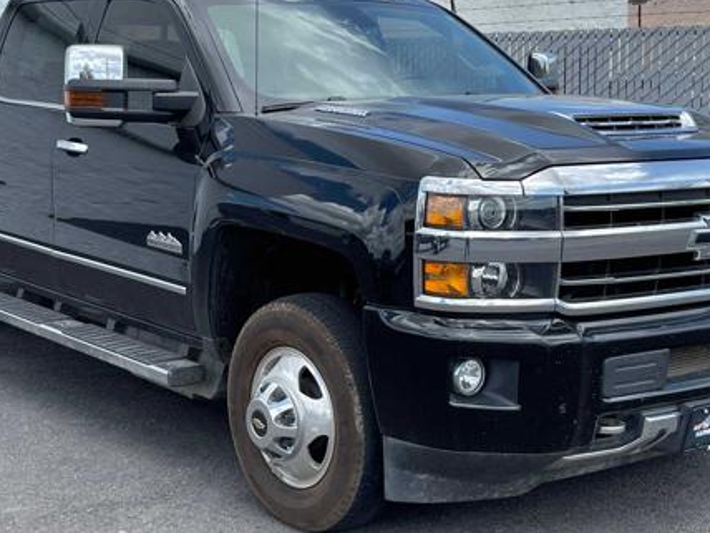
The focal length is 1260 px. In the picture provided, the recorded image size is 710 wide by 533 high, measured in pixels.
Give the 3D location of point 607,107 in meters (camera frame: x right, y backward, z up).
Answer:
(0.96, -4.81, 0.60)

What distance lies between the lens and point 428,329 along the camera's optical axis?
13.1ft

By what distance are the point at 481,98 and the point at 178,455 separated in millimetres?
2035

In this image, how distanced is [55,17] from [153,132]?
138cm

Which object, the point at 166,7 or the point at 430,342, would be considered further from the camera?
the point at 166,7

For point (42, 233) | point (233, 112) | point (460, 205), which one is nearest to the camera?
point (460, 205)

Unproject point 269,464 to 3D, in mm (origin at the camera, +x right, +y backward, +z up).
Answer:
(-316, -4658, -730)

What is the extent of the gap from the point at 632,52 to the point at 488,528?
6.44 m

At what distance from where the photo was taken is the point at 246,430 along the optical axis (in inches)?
185

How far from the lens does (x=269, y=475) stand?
15.4ft

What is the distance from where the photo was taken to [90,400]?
21.0ft

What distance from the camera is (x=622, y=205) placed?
13.3 feet

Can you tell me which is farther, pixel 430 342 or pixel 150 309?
pixel 150 309

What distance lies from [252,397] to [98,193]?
1.39 m

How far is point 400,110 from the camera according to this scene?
186 inches

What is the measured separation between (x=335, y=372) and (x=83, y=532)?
1.15 meters

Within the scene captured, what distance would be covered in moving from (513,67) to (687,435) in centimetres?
241

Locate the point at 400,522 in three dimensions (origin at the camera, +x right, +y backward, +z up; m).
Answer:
(0.17, -4.75, -0.96)

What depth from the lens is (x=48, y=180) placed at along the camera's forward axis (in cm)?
584

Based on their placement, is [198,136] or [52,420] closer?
[198,136]

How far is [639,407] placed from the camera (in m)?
4.12

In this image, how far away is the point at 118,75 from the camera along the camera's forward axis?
193 inches

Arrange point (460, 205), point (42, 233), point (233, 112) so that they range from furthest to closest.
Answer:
point (42, 233) > point (233, 112) > point (460, 205)
